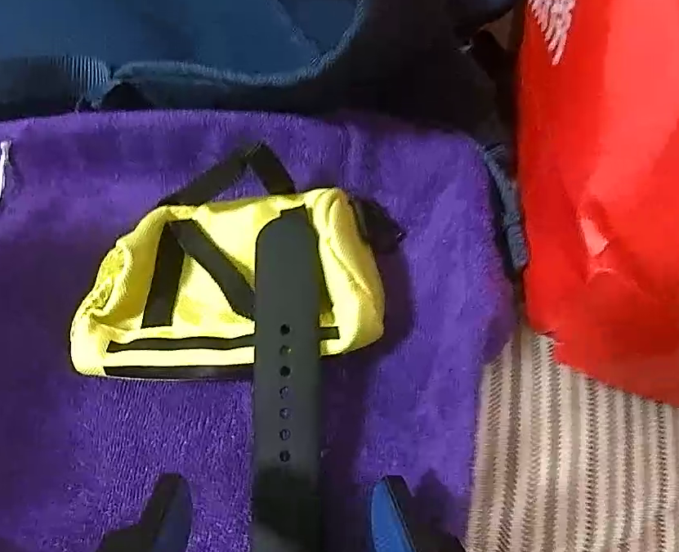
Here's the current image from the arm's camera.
Input: what is distance between point (x=147, y=453) and point (x=517, y=289)
[centimeters] Round it. Reply in plain English.
Output: Around 14 centimetres.
Input: What is the distance between the camera and point (x=499, y=503) (centimeters)? Round it. Reply in plain English.
Output: The camera is 15 centimetres from point (x=499, y=503).
Input: Could you check if point (x=118, y=211) is closer to the camera than 10 centimetres? (yes/no)
Output: no
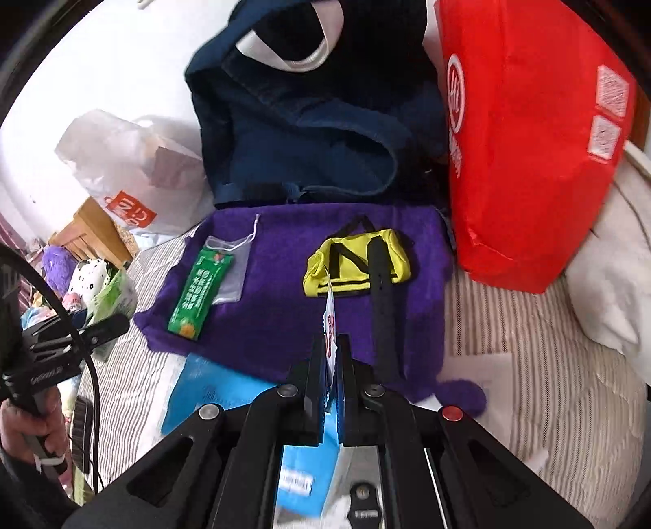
Input: what is distance between point (x=409, y=168) and point (x=513, y=147)
[centimeters] Round it. Reply in plain English.
Output: Around 11 centimetres.
Input: What is the distance between the camera and point (x=513, y=147) (centimeters)? Round it. Reply in plain English.
Output: The camera is 11 centimetres from point (x=513, y=147).
Input: Could you check if point (x=155, y=112) is closer to the camera than 69 centimetres? (yes/no)
Output: yes
